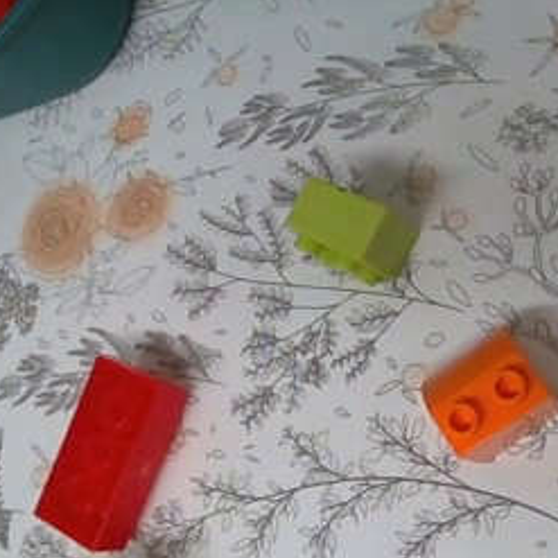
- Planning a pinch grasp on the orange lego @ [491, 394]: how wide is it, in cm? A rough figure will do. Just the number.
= 3
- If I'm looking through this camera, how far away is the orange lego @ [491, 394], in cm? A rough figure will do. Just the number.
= 25
